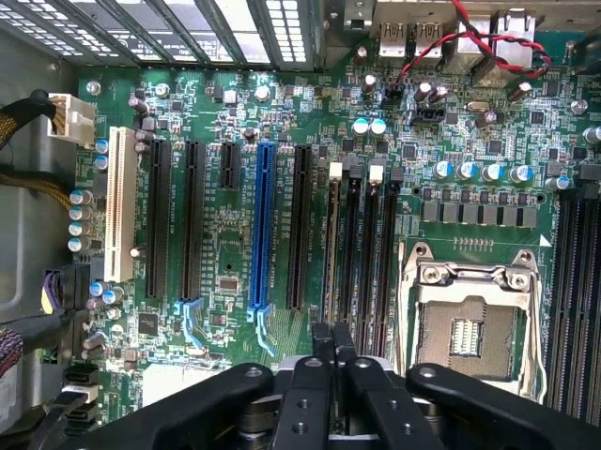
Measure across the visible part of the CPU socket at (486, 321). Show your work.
Physical size ≈ 7.5 cm
Edge pixels: (398, 316), (539, 325)
Size in the image = sqrt((539 - 398)^2 + (325 - 316)^2) = 141 px
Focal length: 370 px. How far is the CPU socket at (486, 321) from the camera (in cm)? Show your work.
Distance = focal length * physical size / size in the image = 370 * 7.5 / 141 = 19.7 cm
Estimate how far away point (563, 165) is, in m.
0.196
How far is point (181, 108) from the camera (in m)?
0.211
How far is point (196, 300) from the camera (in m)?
0.210
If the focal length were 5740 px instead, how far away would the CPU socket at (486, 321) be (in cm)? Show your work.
Distance = focal length * physical size / size in the image = 5740 * 7.5 / 141 = 305.3 cm
